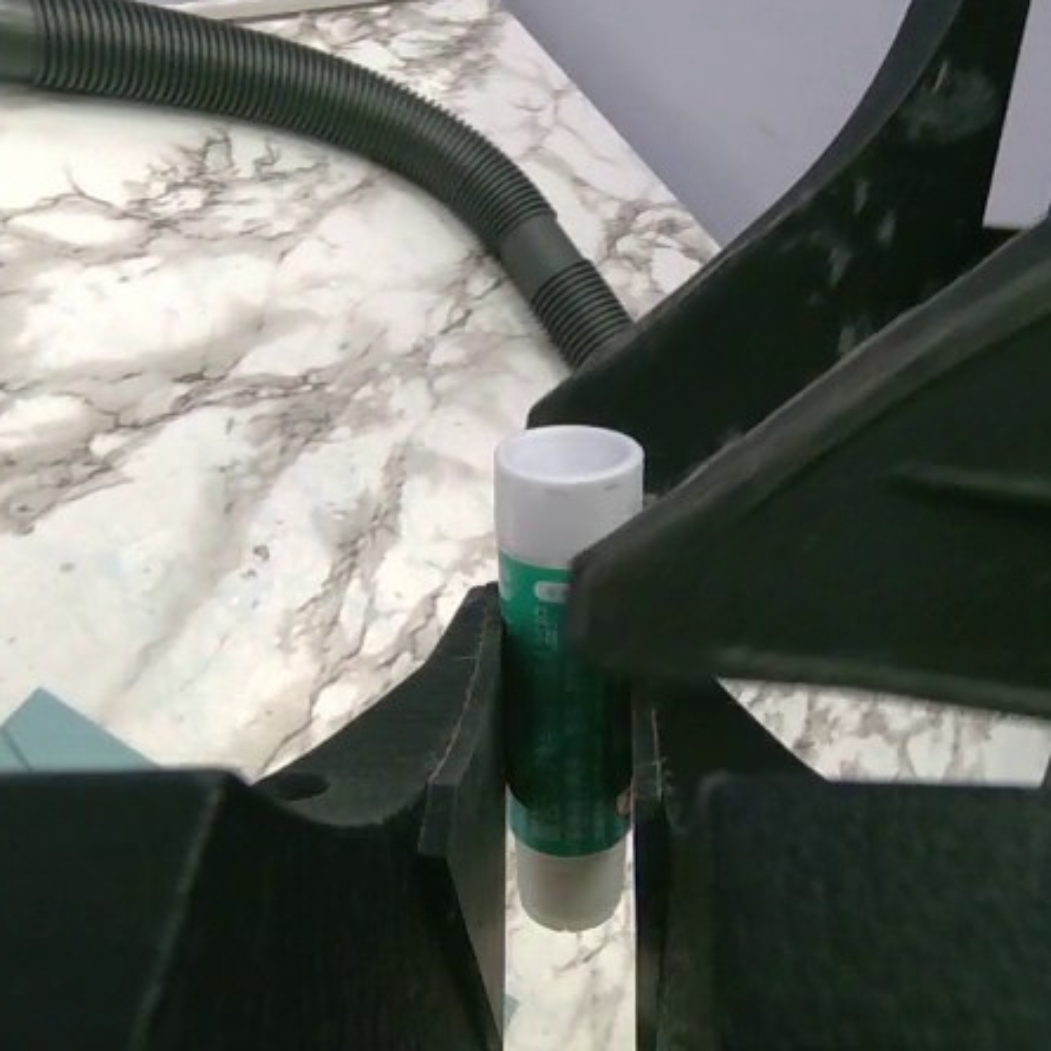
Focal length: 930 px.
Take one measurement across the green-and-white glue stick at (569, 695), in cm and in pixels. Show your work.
Real size ≈ 7.3 cm
Edges: (569, 426), (569, 929)
Apparent size = 929 - 426 = 503 px
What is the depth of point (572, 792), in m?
0.13
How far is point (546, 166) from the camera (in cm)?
66.4
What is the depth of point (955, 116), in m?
0.15
